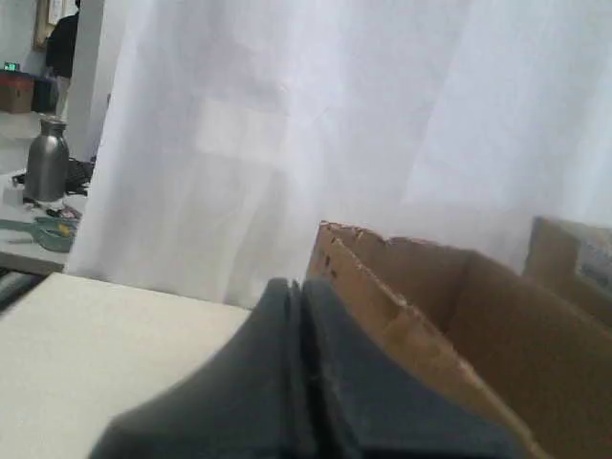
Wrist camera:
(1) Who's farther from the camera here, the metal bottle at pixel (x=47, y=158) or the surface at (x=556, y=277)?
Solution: the metal bottle at pixel (x=47, y=158)
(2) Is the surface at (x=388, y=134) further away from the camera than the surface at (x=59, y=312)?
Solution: yes
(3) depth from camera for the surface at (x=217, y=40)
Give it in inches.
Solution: about 24.7 inches
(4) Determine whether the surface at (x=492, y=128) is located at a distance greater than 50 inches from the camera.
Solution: no
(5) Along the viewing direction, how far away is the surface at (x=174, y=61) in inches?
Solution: about 24.7 inches
